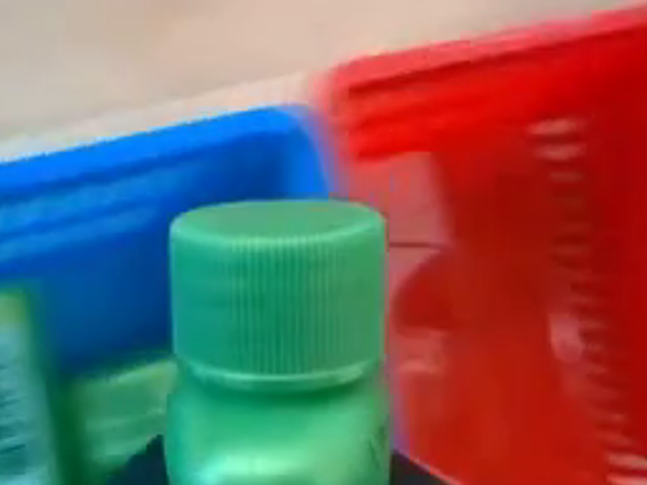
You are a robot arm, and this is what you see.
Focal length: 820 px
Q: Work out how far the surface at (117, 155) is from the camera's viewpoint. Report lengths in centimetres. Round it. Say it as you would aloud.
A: thirteen centimetres
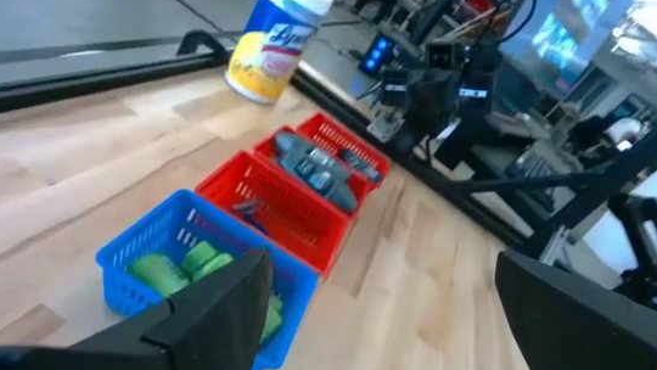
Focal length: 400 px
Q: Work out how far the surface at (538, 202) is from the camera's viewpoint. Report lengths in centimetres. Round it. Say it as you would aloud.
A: ninety-nine centimetres
